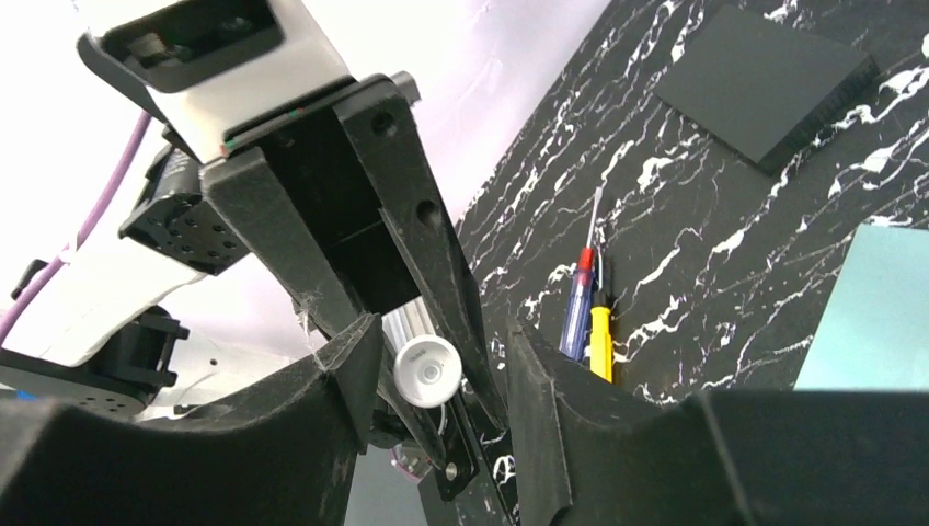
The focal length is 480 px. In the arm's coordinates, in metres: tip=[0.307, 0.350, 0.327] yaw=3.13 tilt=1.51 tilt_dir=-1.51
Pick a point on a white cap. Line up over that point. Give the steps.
White cap: at (425, 370)
Where the gripper would land: (811, 456)
Offset right in the image ~ -0.001 m
Offset up in the image ~ -0.017 m (as if seen from straight overhead; perspective puts the point's pixel above the landing spot)
Image right, in the arm's axes = (cos(yaw), sin(yaw)) = (cos(3.13), sin(3.13)) = (-1.000, 0.012)
Image up, in the arm's axes = (-sin(yaw), cos(yaw)) = (-0.012, -1.000)
Move = offset right * image right + offset up * image up = -0.001 * (-1.000, 0.012) + (-0.017) * (-0.012, -1.000) = (0.001, 0.017) m
Goal = tip + move = (0.307, 0.350) + (0.001, 0.017) = (0.308, 0.367) m
Length of the move = sqrt(0.001**2 + 0.017**2) = 0.017 m
Lined up before the move (within 0.02 m)? 0.017 < 0.02, so yes
